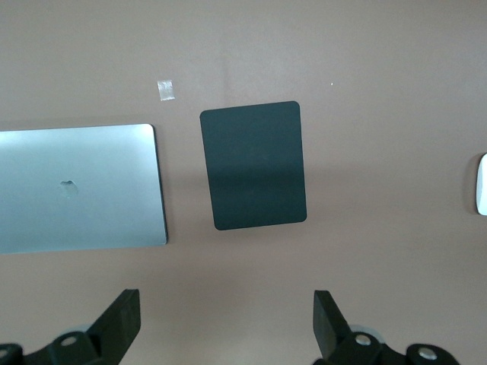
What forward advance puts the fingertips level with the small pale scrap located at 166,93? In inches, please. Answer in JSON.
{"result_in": 12.6}
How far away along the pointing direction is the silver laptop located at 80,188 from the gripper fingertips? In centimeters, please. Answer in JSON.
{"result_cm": 33.1}
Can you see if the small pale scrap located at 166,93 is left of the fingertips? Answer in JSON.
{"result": true}
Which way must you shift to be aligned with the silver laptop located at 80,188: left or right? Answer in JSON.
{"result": "left"}
